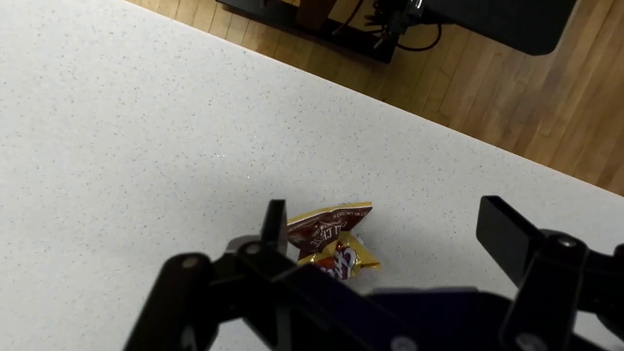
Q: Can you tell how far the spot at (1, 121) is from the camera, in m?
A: 0.42
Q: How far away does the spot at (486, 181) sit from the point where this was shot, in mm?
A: 490
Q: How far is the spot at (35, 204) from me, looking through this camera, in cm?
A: 44
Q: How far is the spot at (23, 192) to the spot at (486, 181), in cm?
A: 59
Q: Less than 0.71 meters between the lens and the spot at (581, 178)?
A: no
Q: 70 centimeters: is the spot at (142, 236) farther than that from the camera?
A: no
